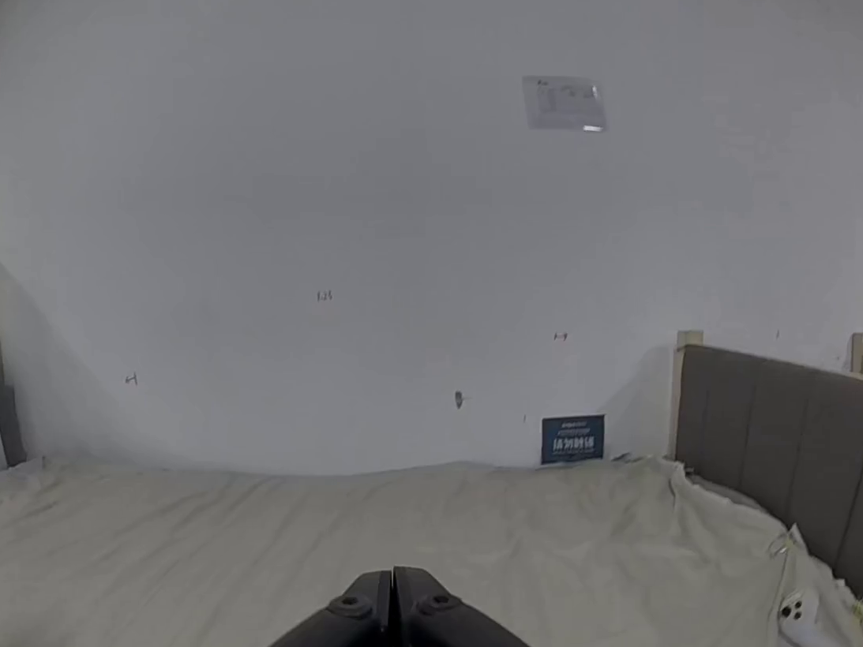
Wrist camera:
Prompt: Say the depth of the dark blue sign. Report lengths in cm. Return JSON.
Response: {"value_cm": 115.1}

